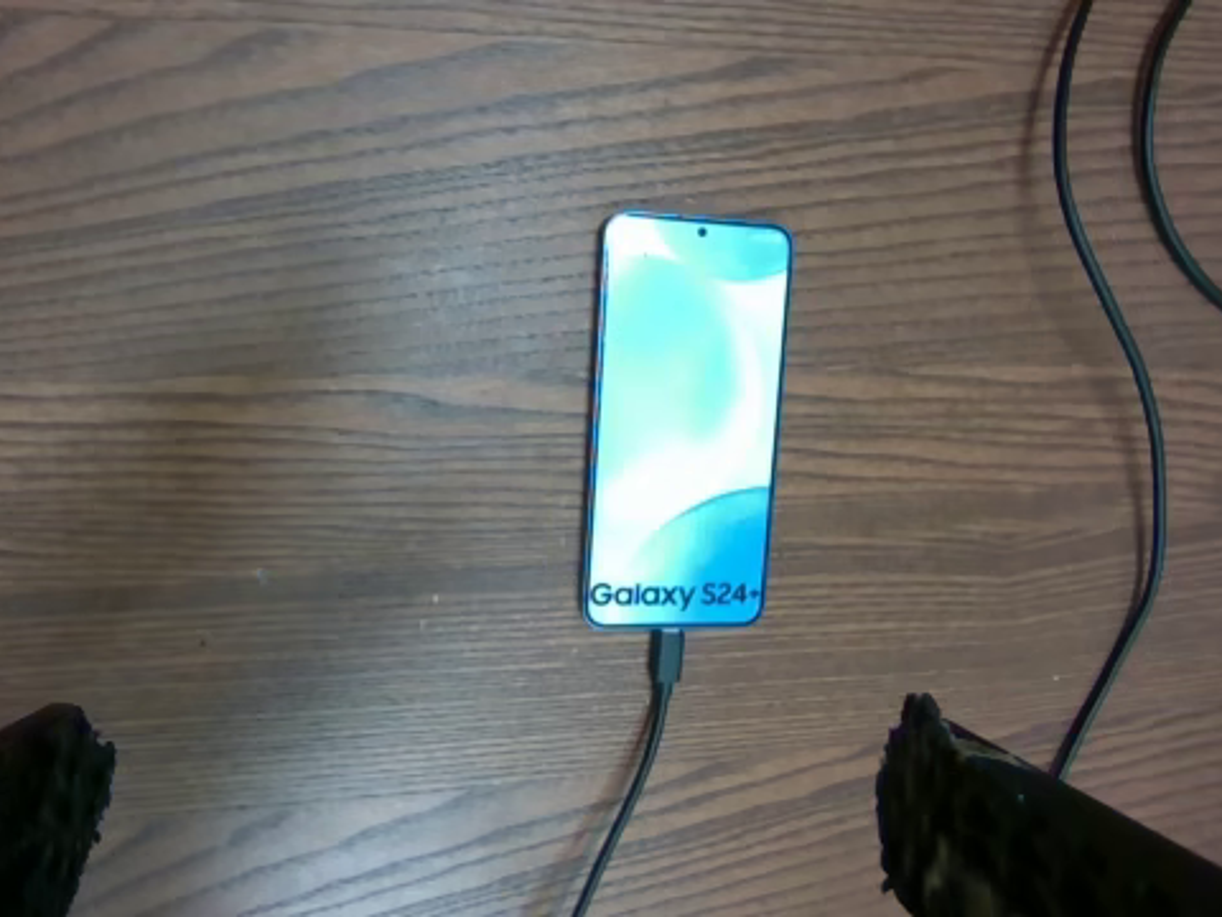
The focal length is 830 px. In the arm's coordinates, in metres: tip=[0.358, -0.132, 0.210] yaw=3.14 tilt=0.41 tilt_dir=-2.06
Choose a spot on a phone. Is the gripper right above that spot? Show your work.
Phone: at (696, 268)
Going straight down, the gripper lands at: (384, 495)
Offset right in the image ≈ 0.116 m
Offset up in the image ≈ 0.085 m
Image right, in the arm's axes = (cos(yaw), sin(yaw)) = (cos(3.14), sin(3.14)) = (-1.000, 0.002)
Image up, in the arm's axes = (-sin(yaw), cos(yaw)) = (-0.002, -1.000)
Move = offset right × image right + offset up × image up = 0.116 × (-1.000, 0.002) + 0.085 × (-0.002, -1.000) = (-0.116, -0.085) m
New position = tip + move = (0.358, -0.132) + (-0.116, -0.085) = (0.242, -0.217) m
Distance to move = √((-0.116)² + (-0.085)²) = 0.144 m
Lined up (within 0.02 m)? 0.144 ≥ 0.02, so no
